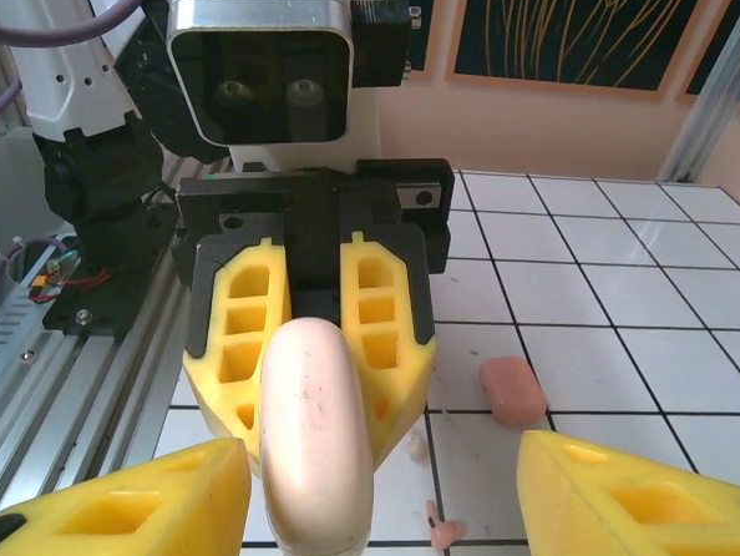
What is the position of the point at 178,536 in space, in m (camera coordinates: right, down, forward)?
(-0.025, 0.034, 0.064)

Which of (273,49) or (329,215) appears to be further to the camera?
(329,215)

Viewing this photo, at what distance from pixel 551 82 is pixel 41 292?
26.99 inches

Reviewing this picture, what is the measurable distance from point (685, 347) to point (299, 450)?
19.37 inches

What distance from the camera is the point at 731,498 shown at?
64 millimetres

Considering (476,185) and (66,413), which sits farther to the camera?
(476,185)

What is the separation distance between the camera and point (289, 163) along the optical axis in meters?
0.172

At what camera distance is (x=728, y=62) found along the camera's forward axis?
2.252ft

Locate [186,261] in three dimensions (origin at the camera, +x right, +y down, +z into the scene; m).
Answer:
(-0.066, -0.006, 0.175)

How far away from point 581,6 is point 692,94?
0.763 feet

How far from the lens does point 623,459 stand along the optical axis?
75 millimetres

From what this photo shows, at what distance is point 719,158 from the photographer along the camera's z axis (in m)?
0.742

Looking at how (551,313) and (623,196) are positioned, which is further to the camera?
(623,196)

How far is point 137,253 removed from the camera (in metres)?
0.468

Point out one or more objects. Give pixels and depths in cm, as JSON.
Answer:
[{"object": "pink earbud", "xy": [511, 390], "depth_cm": 38.7}]

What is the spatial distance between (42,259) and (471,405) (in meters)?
0.437

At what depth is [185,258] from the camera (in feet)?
0.572

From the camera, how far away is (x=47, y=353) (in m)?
0.399
